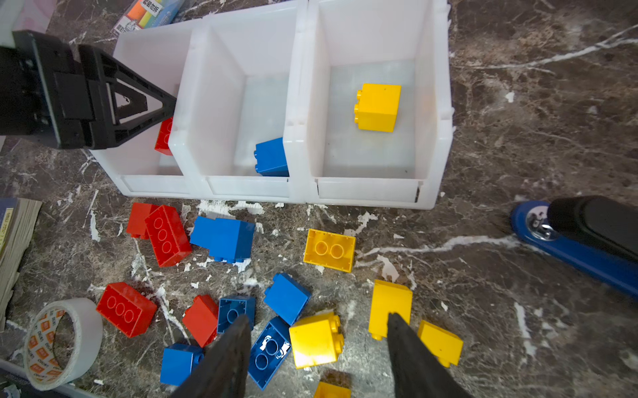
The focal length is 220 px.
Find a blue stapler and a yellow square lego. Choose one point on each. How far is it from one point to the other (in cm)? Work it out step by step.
Blue stapler: at (580, 241), depth ≈ 16.1 cm
Yellow square lego: at (316, 341), depth ≈ 19.8 cm
Offset across the image ≈ 21.1 cm
Depth offset = 19.8 - 16.1 = 3.7 cm
Total distance = √(offset across the image² + depth offset²) = √(21.1² + 3.7²) = 21.4 cm
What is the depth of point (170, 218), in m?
0.274
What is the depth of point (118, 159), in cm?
26.8
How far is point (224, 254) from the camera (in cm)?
23.5
